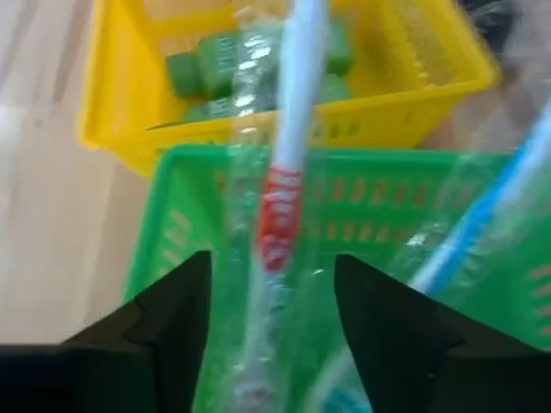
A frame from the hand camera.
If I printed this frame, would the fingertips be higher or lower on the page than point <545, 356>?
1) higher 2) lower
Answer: 1) higher
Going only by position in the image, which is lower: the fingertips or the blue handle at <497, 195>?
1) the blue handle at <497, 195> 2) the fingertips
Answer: 2) the fingertips
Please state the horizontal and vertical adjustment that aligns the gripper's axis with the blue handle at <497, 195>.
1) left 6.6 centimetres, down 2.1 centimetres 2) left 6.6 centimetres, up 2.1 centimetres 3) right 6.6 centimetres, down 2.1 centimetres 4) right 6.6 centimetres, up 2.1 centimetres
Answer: 4) right 6.6 centimetres, up 2.1 centimetres
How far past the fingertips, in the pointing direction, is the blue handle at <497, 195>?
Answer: 1.0 centimetres
